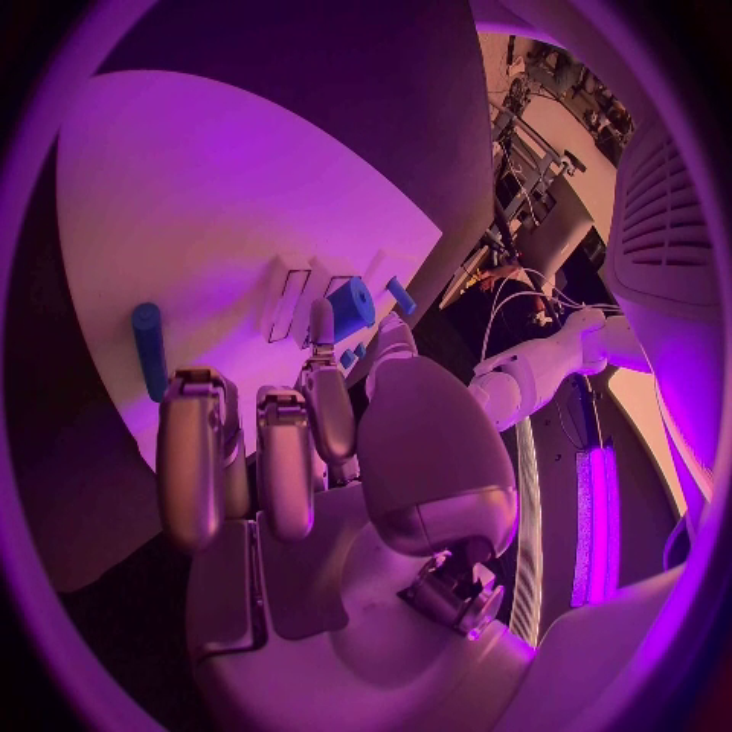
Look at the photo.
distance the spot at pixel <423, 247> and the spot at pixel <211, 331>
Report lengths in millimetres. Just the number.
271
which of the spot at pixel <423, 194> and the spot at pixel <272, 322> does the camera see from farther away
spot at pixel <423, 194>
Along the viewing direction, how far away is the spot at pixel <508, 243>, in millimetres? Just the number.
601
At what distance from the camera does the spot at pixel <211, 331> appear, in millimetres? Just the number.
107
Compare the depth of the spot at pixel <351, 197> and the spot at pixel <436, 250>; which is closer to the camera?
spot at pixel <351, 197>
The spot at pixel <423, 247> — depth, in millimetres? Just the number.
269
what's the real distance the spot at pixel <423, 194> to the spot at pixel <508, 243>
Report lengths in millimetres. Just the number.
689
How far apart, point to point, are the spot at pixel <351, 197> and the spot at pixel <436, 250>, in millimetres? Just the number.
268
